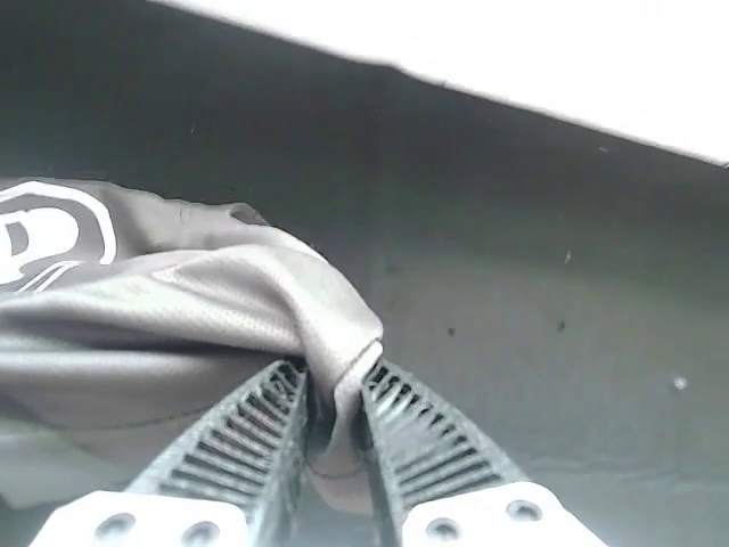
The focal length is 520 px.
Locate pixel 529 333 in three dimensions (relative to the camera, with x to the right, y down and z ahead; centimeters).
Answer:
(12.5, 4.9, 38.3)

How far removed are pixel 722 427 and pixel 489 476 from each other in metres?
0.41

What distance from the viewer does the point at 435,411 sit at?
10.2 centimetres

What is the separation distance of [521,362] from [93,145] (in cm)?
33.1

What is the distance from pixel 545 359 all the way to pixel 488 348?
4.6 cm

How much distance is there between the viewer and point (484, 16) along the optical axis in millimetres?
428

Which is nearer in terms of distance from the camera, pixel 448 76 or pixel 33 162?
pixel 33 162

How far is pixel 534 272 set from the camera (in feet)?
1.34

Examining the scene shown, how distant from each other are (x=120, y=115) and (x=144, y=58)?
58mm

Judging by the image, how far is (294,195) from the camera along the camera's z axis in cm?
37.8

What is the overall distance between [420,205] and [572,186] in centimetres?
15.5

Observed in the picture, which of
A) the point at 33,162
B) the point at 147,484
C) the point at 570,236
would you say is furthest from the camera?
the point at 570,236

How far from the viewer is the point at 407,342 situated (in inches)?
13.83

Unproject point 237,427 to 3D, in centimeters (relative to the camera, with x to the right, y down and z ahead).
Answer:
(-2.3, 3.0, 9.6)

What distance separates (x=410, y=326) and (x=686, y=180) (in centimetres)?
35.3

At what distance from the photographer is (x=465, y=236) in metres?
0.41

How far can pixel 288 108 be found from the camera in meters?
0.41

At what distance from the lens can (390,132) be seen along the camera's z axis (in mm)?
432

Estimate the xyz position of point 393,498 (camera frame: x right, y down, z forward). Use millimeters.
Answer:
(5, 37, 82)

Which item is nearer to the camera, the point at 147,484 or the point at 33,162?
the point at 147,484

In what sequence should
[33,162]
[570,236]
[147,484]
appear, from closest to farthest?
[147,484]
[33,162]
[570,236]

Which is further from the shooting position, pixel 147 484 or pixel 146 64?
pixel 146 64

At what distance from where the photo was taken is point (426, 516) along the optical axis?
0.07 meters
